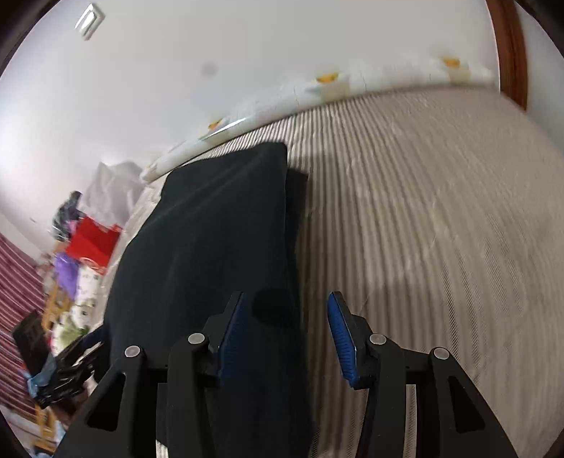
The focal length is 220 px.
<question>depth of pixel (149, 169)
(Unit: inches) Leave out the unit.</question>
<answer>19.9</answer>
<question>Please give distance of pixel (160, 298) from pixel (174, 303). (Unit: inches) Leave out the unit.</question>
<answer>0.8</answer>
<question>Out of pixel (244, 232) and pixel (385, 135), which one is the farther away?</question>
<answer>pixel (385, 135)</answer>
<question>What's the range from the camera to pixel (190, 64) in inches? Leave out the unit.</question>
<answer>12.9</answer>
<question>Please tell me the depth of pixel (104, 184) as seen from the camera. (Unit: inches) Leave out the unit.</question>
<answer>19.4</answer>
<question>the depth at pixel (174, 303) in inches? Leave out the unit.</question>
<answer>6.0</answer>
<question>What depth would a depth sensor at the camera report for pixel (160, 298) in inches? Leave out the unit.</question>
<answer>6.3</answer>
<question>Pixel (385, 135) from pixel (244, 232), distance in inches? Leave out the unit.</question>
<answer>8.1</answer>
